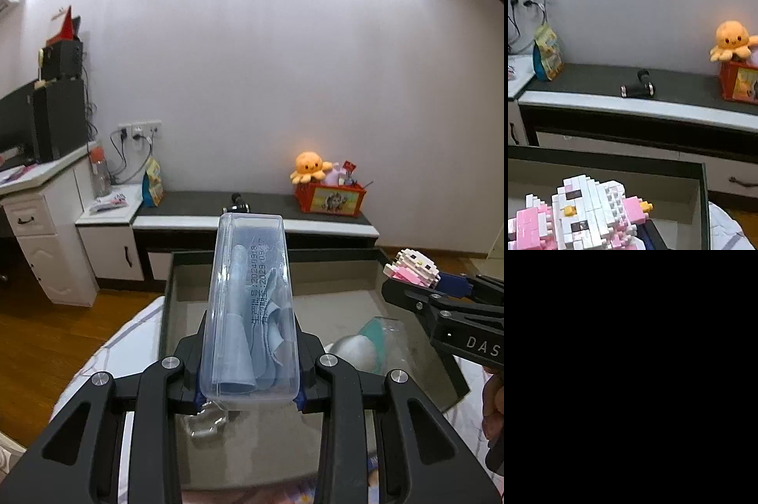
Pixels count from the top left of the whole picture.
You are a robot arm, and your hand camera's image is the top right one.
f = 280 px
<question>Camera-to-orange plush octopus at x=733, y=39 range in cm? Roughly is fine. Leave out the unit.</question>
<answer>96</answer>
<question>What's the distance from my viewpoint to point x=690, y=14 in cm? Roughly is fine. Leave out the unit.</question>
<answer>111</answer>
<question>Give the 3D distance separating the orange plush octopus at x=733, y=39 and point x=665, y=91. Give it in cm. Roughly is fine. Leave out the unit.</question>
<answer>34</answer>
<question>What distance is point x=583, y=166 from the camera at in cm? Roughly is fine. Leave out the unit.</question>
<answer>26</answer>
